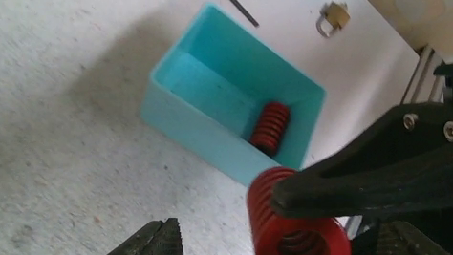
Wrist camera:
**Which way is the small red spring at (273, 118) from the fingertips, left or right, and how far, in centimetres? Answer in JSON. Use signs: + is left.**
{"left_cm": 1.1}

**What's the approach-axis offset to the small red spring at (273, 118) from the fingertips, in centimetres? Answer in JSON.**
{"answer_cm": 26.1}

